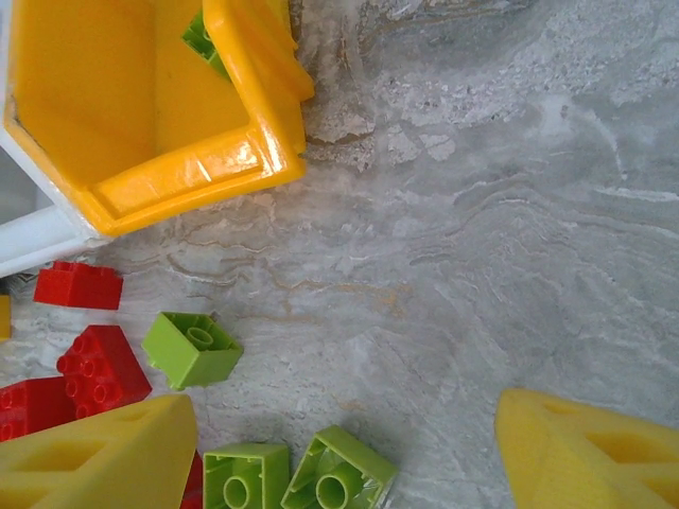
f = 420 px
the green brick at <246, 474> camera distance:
170 mm.
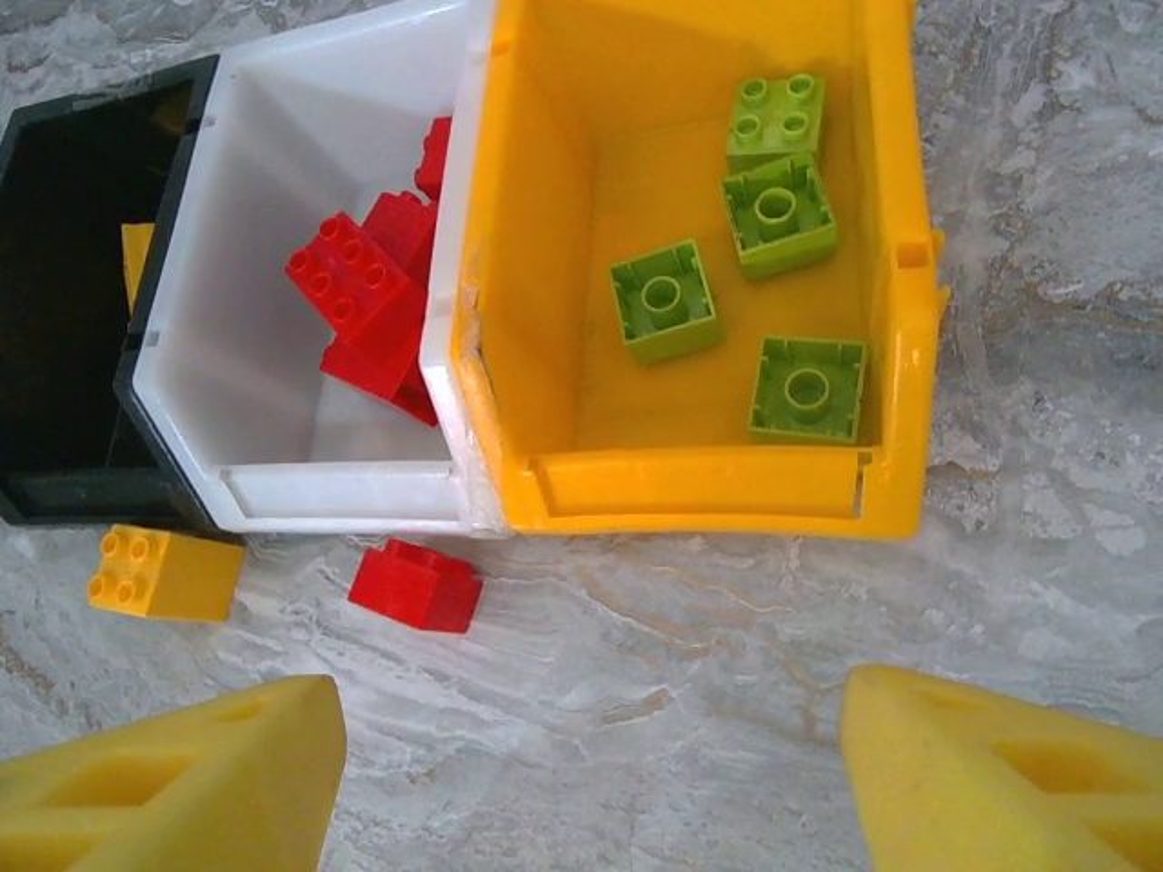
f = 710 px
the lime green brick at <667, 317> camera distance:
240 mm.
